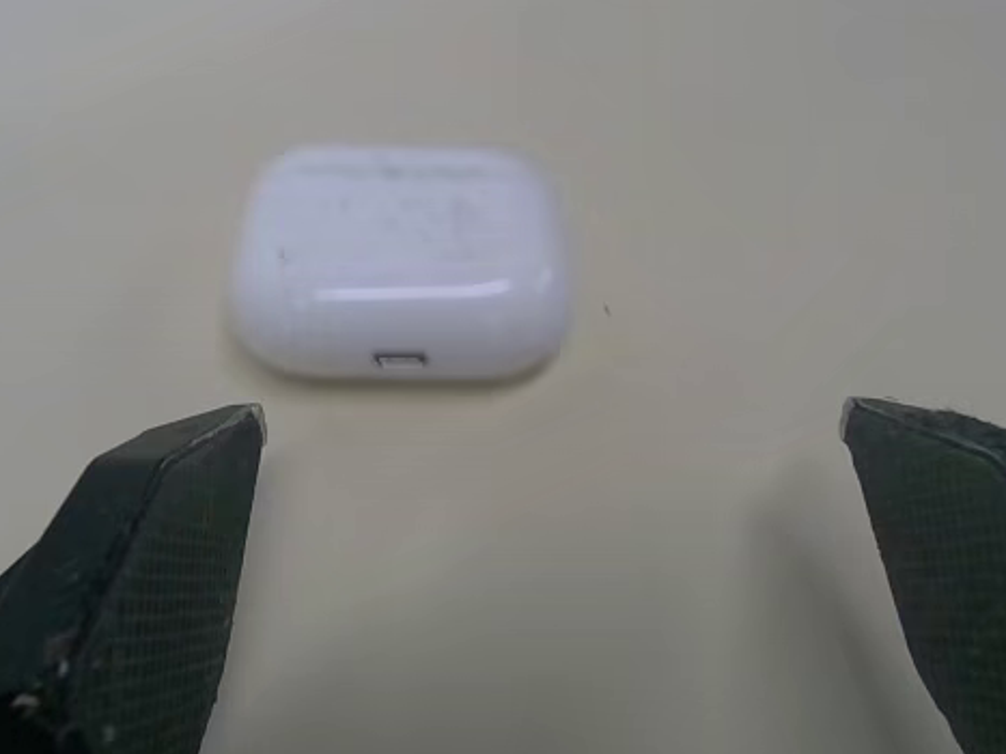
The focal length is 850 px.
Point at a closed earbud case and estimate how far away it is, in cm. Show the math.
Location: (399, 261)
Edges: (233, 264), (567, 264)
Apparent size = 567 - 233 = 334 px
True size ≈ 5.1 cm
Depth = focal length × true size / apparent size = 850 × 5.1 / 334 = 13.0 cm
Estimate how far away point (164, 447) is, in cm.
7.9
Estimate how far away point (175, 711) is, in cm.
7.0
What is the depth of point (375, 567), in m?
0.114
